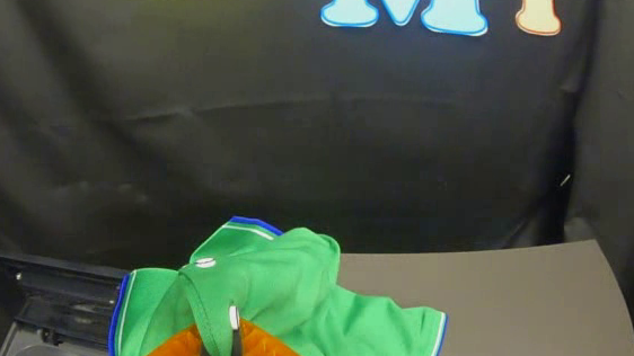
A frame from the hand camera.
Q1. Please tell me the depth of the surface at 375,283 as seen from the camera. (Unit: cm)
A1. 34.7 centimetres

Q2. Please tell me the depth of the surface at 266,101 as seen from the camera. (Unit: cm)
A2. 78.1 centimetres

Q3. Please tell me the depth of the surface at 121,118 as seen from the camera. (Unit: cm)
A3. 70.4 centimetres

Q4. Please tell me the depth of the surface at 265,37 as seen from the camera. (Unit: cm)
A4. 70.1 centimetres

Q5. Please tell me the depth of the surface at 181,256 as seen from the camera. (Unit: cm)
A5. 95.1 centimetres

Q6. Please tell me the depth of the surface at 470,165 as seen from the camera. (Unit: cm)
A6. 96.0 centimetres

